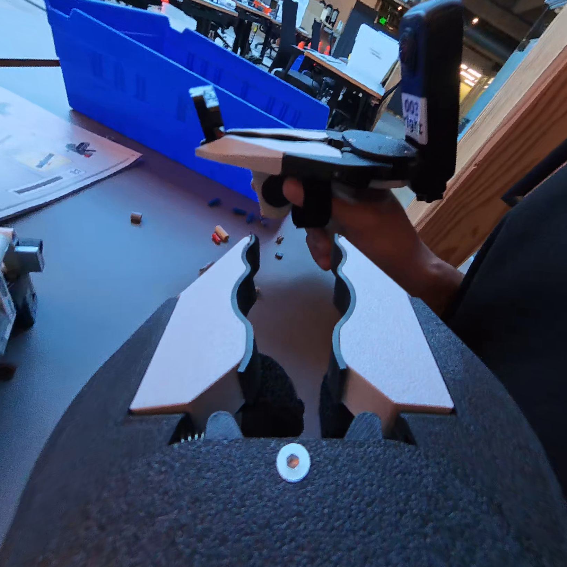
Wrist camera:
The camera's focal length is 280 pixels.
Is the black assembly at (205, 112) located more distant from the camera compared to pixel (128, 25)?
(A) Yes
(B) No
B
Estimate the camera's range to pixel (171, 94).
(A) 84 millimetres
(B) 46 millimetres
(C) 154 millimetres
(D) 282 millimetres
D
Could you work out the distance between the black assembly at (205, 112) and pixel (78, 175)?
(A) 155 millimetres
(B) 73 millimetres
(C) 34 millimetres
A
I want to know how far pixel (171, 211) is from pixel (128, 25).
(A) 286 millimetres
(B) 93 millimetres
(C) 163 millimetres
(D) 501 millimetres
A
